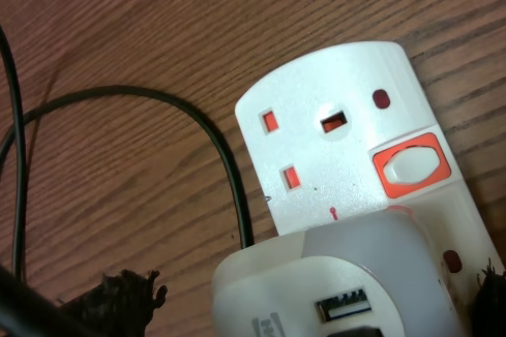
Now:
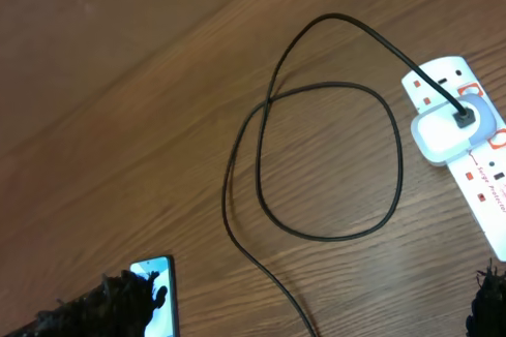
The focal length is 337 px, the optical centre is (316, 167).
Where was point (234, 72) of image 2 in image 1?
out of view
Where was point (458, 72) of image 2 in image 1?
[382, 98]
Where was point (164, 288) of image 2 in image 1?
out of view
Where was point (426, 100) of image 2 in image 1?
[291, 175]
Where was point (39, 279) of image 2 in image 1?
out of view
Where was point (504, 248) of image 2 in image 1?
out of view
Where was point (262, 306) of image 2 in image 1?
out of view
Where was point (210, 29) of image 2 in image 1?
out of view
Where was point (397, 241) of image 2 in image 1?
out of view
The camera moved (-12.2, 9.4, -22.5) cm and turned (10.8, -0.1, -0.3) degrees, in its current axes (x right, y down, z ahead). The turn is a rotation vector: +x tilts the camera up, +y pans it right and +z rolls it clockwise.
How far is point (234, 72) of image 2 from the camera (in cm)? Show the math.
In image 1: out of view, so can't triangulate
Depth by eye ≈ 47.8 cm
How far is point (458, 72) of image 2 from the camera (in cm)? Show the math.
In image 1: (382, 98)
Lens distortion: small
Without the rotation = (382, 98) rotated by (-10.8, 0.1, 0.3) degrees = (381, 163)
Disparity in y = 163 - 72 = 91 px
Pixels from centre = 163 - 167 = -4 px
Depth = (focal length * move down - pixels from centre * move ahead) / disparity = (337 * 9.4 - (-4) * (-22.5)) / 91 = (3167.8 - 90) / 91 = 3077.8 / 91 = 33.8 cm
